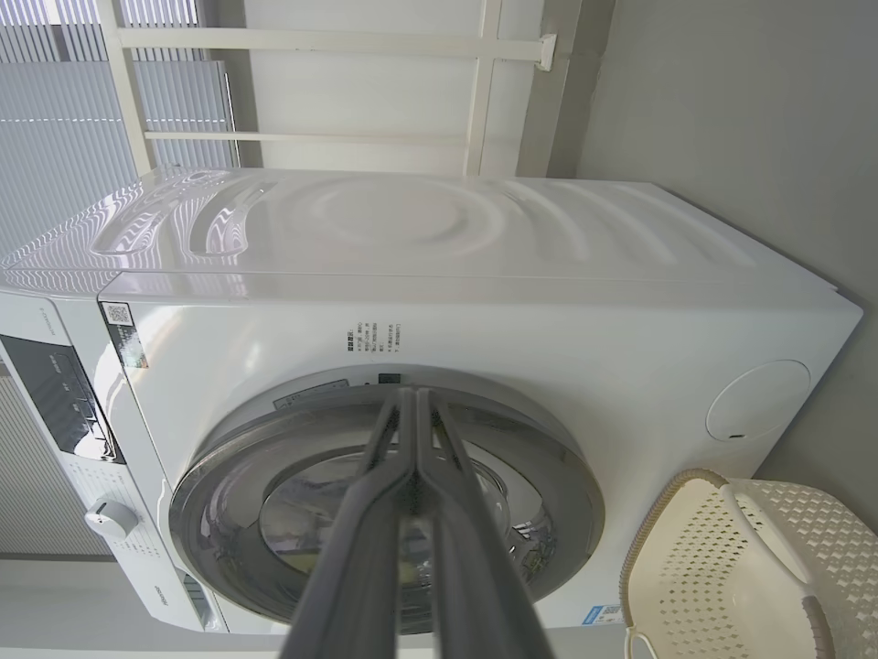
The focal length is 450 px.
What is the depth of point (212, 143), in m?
1.060
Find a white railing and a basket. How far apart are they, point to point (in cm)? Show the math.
White railing: at (481, 47), depth ≈ 92.9 cm
Basket: at (709, 596), depth ≈ 54.6 cm
Difference in the image plane ≈ 95.7 cm
Depth difference = 92.9 - 54.6 = 38.3 cm
Distance = sqrt(difference in the image plane^2 + depth difference^2) = sqrt(95.7^2 + 38.3^2) = 103.1 cm
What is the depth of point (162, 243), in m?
0.444
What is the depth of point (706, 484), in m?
0.465
